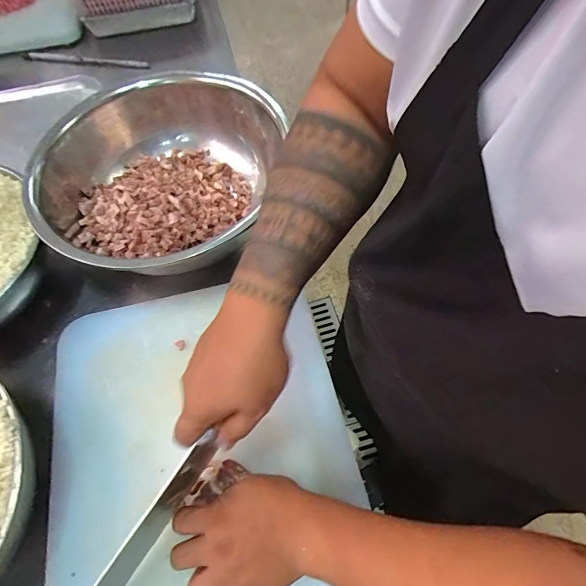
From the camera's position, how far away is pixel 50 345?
0.53 meters

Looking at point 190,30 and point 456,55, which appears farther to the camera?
point 190,30

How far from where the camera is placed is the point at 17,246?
18.51 inches

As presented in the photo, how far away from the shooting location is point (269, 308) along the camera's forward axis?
0.29 meters

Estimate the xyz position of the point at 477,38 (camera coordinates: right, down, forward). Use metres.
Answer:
(0.087, -0.120, 0.171)

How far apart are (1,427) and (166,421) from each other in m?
0.16

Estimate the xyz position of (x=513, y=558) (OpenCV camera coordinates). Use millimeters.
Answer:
(140, 168, 230)

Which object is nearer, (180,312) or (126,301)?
(180,312)

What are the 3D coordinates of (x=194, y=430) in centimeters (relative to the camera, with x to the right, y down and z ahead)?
(-8.2, 11.5, 30.2)

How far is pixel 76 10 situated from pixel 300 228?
995 mm

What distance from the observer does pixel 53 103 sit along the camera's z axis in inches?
33.10

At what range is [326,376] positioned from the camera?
18.32 inches

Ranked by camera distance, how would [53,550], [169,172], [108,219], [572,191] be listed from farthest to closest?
[169,172] > [108,219] > [53,550] > [572,191]

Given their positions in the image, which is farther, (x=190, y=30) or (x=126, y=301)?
(x=190, y=30)

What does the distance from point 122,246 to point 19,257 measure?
12.0 centimetres

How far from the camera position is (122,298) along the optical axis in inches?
22.40

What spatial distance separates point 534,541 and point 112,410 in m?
0.44

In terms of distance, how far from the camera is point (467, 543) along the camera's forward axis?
0.829 ft

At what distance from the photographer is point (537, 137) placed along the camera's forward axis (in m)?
0.16

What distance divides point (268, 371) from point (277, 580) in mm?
204

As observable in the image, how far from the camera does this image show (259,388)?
29.3cm

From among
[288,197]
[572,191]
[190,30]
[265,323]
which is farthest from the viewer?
[190,30]

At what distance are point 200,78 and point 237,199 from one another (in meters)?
0.20
